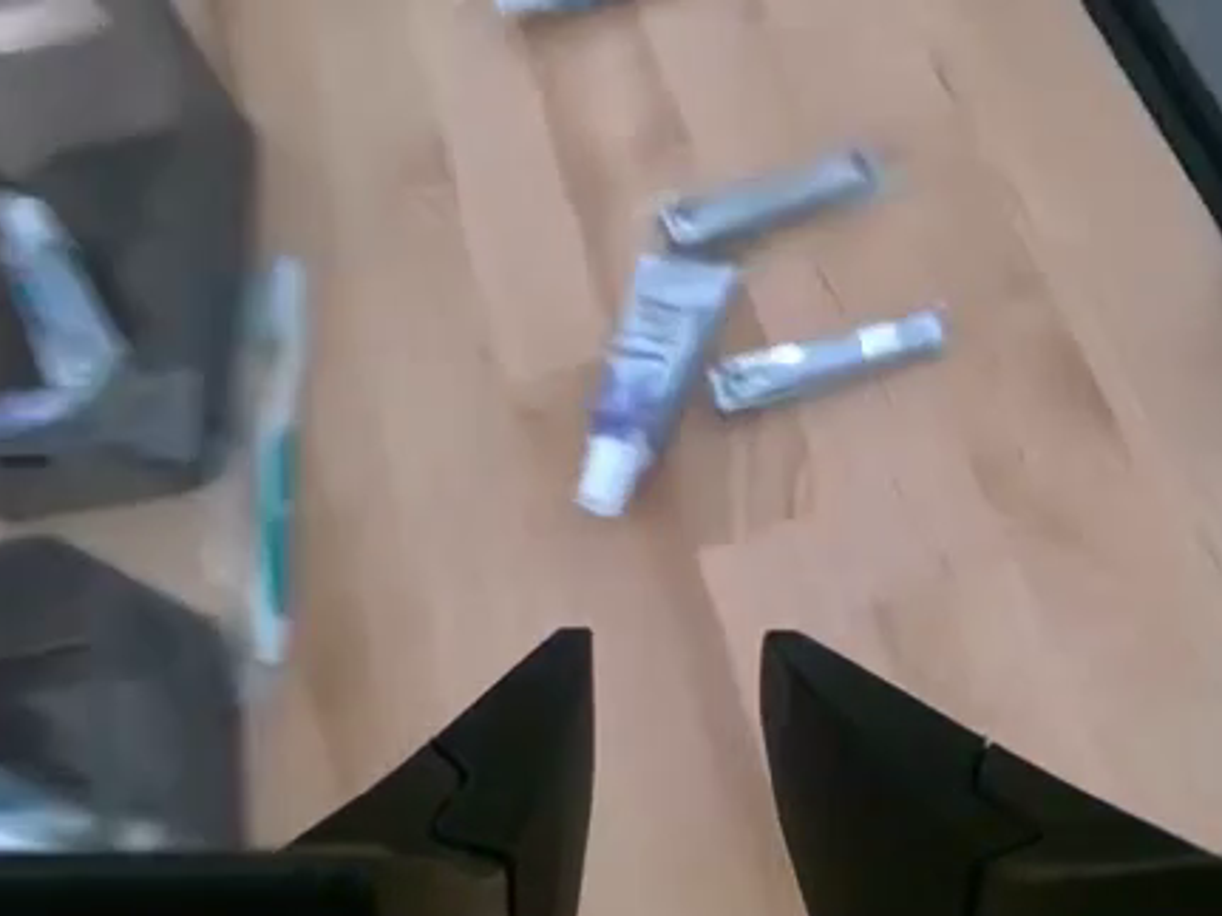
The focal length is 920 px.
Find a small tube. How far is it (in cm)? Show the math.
Position in the image: (781, 372)
Endpoints: (712, 391), (945, 333)
Span in the image = √((945 - 712)² + (391 - 333)²) = 240 px
Real span ≈ 7.8 cm
Depth = focal length · real span / span in the image = 920 · 7.8 / 240 = 29.9 cm
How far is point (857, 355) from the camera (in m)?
0.301
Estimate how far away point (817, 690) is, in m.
0.086
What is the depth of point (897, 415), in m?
0.300
